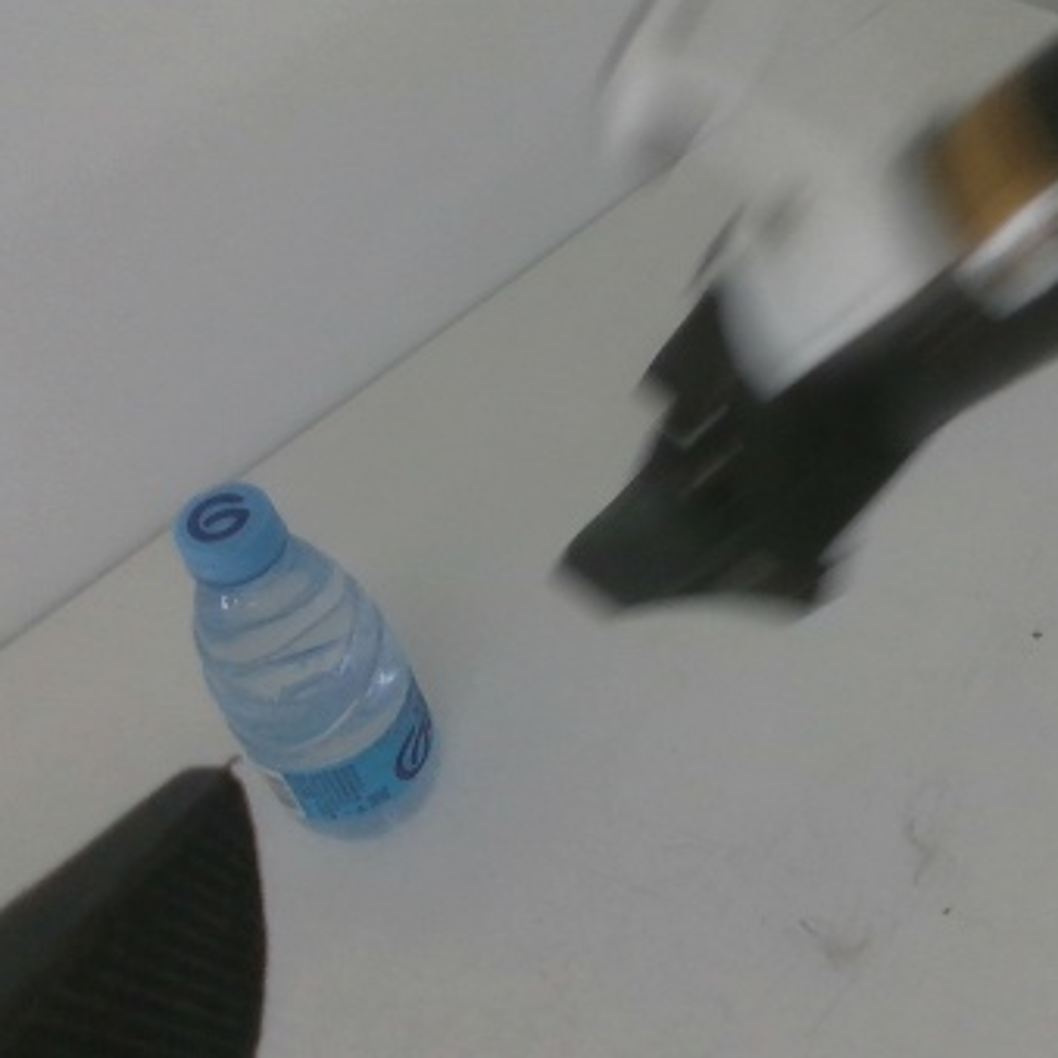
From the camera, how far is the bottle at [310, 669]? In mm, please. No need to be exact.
around 471 mm

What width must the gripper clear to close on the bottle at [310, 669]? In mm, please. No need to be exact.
around 61 mm

